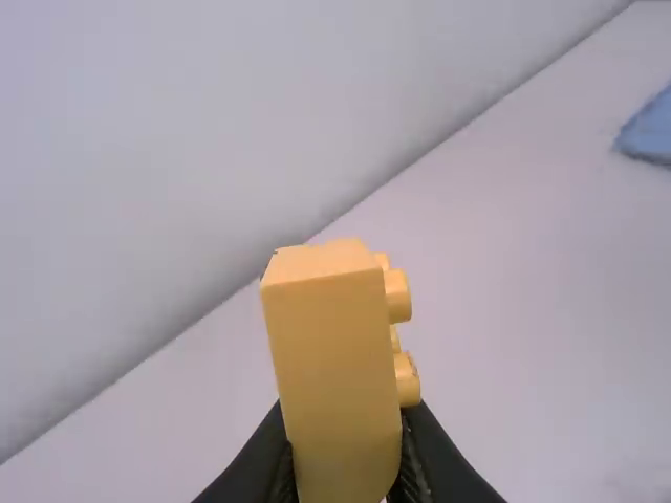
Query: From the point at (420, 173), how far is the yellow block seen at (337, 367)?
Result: around 0.481 meters
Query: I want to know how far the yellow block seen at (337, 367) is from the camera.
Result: around 0.067 meters
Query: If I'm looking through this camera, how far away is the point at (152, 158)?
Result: around 0.364 meters
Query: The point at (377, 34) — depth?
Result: around 0.448 meters
